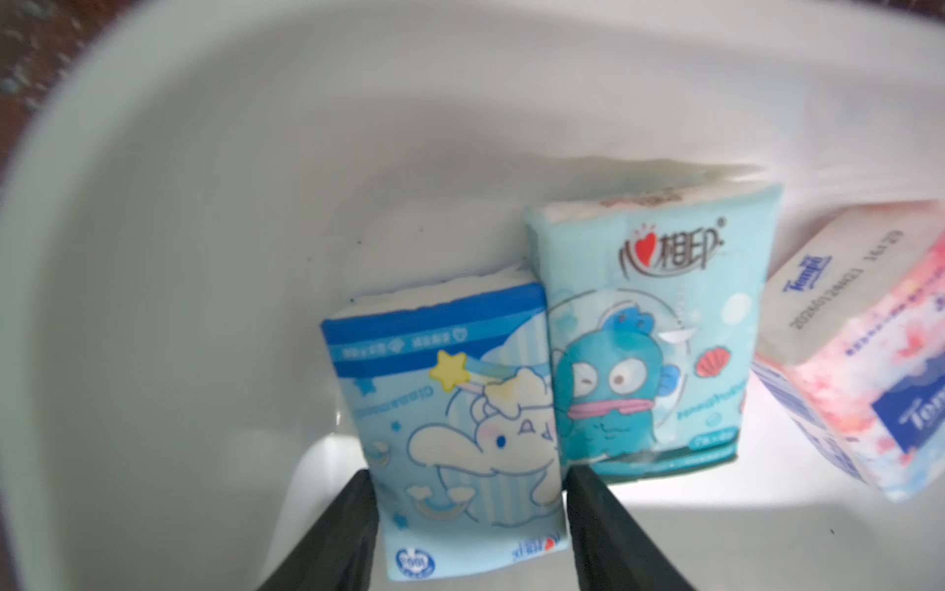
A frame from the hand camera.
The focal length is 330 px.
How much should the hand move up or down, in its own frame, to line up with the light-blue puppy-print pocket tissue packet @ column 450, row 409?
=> It's 3 cm up.
